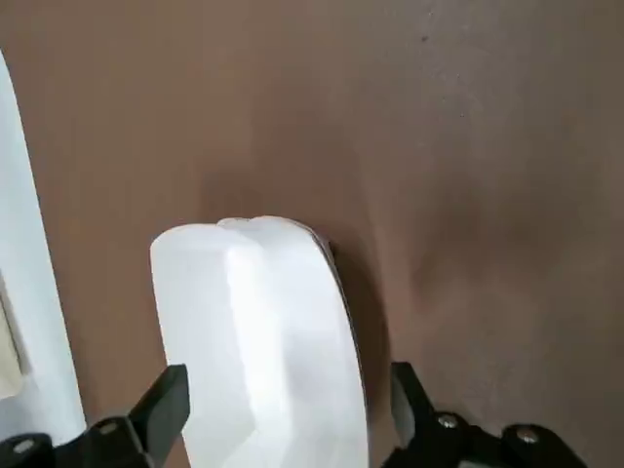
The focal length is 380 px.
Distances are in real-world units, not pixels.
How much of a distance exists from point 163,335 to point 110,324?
0.12 metres

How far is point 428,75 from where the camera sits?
0.17 metres

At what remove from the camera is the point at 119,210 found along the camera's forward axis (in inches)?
10.51

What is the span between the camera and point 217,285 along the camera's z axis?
0.21 m

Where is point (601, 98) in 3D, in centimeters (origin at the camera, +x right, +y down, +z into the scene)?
(10.8, -5.1, 14.1)

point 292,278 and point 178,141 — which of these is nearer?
point 292,278

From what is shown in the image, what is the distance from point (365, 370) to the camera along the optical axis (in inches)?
7.88

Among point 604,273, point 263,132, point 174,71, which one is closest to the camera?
point 604,273

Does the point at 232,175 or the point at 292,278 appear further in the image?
the point at 232,175

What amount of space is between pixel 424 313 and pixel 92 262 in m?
0.25

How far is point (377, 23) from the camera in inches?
6.77

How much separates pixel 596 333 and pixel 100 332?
0.32m

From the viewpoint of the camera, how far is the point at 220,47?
21.0cm

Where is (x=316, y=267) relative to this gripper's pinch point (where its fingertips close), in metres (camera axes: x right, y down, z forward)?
(0.010, -0.039, 0.034)

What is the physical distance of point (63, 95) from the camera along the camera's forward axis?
0.904ft

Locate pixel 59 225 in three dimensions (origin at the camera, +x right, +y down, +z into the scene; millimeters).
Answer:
(-203, -8, 301)

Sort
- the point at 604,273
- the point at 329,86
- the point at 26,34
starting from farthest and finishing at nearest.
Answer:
the point at 26,34 > the point at 329,86 > the point at 604,273

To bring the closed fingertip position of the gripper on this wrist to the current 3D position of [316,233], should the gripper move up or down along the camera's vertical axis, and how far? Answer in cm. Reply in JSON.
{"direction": "up", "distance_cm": 5.6}

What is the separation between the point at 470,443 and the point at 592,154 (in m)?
0.12

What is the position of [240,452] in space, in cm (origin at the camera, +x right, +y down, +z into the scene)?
(-4.1, 12.1, 20.9)

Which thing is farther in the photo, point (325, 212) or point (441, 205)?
point (325, 212)

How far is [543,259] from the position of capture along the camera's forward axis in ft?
0.51

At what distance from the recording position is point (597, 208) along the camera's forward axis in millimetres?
146

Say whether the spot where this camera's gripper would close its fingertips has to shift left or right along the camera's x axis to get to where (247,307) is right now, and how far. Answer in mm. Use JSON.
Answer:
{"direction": "left", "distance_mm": 29}

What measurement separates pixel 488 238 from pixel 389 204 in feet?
0.15

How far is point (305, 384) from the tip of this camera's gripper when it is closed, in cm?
5.7
